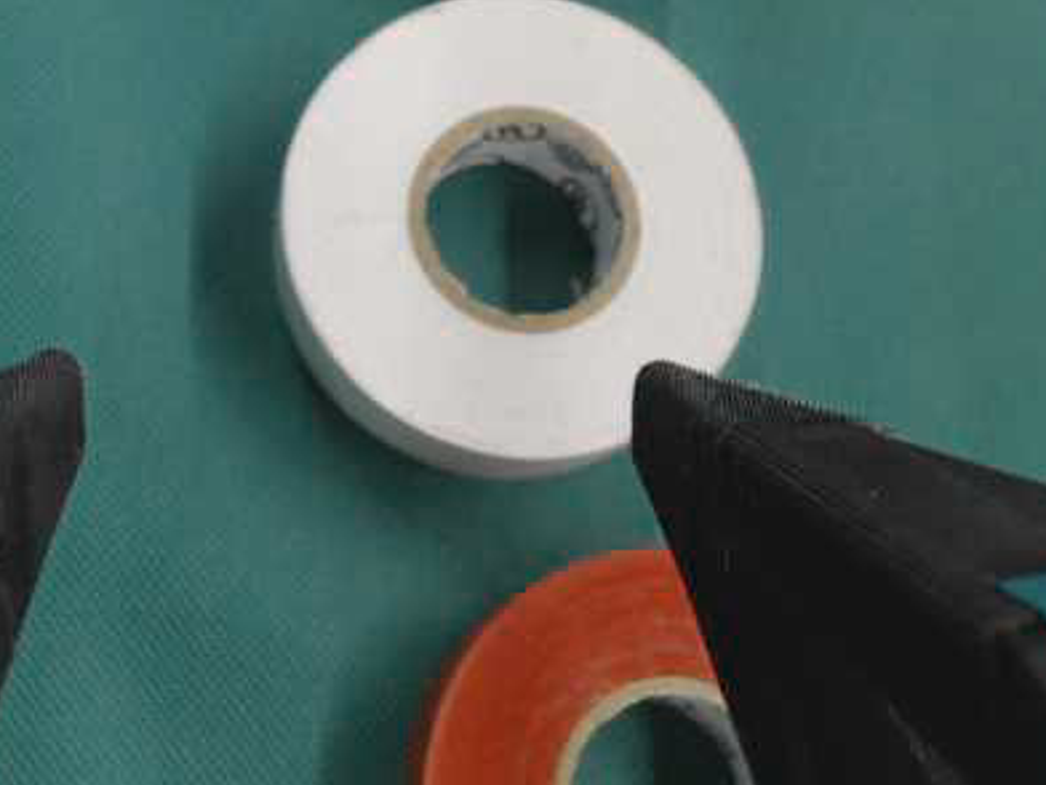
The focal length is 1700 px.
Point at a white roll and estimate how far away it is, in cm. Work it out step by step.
Position in the image: (524, 81)
Edges: (323, 382), (696, 80)
Size in pixels = sqrt((696 - 323)^2 + (382 - 80)^2) = 480 px
Real size: about 7.8 cm
Distance from the camera = focal length * real size / size in pixels = 1700 * 7.8 / 480 = 27.6 cm
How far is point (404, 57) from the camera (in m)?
0.27
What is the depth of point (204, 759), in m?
0.25
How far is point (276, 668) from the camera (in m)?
0.26
